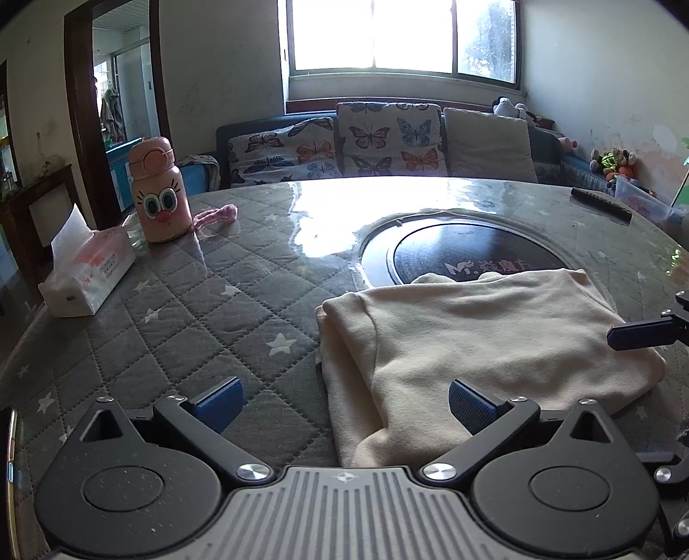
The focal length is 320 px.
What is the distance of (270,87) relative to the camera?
1578 mm

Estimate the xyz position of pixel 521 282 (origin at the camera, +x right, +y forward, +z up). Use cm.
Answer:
(16.2, 26.6, 1.9)

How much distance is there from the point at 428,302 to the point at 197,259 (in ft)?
0.90

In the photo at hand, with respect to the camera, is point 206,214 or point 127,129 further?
point 127,129

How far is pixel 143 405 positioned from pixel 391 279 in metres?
0.25

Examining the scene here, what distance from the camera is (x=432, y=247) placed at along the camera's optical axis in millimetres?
368

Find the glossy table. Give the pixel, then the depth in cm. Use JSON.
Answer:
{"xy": [327, 215], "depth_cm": 44.3}

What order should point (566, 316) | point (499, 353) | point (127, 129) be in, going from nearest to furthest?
point (499, 353), point (566, 316), point (127, 129)

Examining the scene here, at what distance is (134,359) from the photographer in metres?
0.23

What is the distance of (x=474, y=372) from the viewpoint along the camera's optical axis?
185 mm

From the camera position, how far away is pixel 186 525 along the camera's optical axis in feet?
0.13

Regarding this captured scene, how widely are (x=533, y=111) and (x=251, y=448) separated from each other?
3.09m

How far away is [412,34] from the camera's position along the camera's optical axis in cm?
191.9

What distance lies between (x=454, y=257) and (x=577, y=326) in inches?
6.64

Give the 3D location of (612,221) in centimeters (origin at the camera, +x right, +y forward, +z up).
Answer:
(54.2, 47.0, 16.7)

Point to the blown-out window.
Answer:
(400,36)

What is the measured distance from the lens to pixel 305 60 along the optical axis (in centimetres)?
202.2

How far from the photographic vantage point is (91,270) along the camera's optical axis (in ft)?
0.89

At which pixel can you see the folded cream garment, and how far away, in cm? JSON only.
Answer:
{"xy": [482, 336], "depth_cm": 21.4}

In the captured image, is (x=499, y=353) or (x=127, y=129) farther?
(x=127, y=129)
